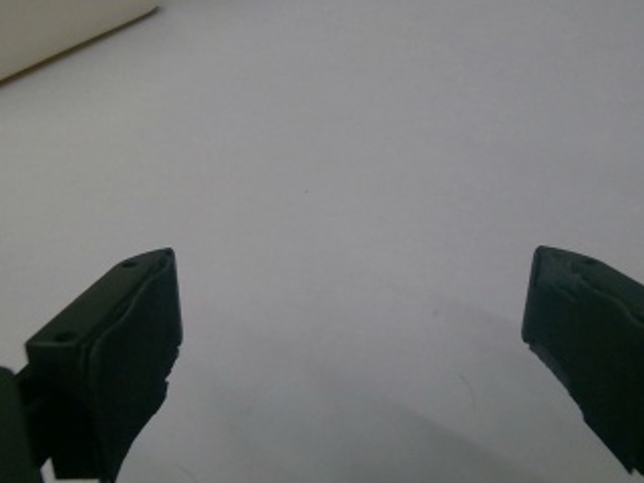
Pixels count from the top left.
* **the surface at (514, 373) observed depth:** 13.3 cm
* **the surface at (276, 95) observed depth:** 27.0 cm
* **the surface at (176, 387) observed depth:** 13.8 cm
